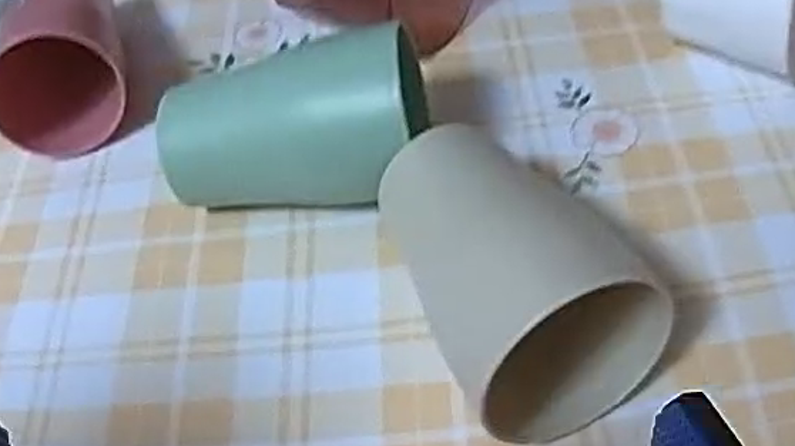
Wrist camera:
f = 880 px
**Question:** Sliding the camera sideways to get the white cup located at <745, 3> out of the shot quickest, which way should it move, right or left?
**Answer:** left

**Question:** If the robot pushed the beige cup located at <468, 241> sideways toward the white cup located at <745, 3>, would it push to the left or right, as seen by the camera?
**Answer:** right

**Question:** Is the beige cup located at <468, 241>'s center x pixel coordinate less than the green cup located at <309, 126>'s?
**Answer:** no

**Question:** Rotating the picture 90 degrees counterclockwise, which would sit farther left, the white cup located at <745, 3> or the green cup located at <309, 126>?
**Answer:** the white cup

